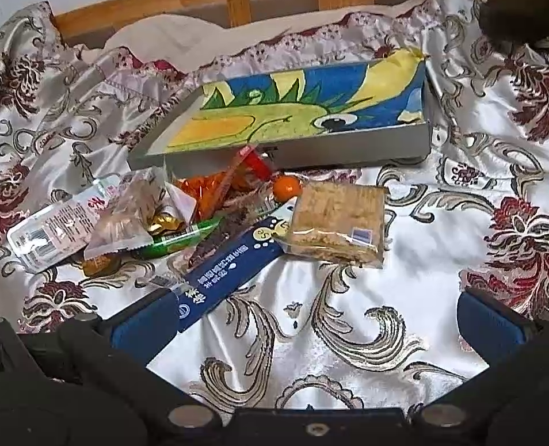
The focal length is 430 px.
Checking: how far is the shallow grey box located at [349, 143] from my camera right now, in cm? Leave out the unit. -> 42.0
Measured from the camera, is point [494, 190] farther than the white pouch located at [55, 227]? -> No
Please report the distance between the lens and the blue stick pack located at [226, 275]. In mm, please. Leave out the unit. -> 336
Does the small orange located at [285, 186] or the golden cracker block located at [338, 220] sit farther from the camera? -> small orange
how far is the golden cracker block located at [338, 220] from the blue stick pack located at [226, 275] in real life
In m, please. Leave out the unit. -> 0.101
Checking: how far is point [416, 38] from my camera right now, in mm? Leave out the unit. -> 689
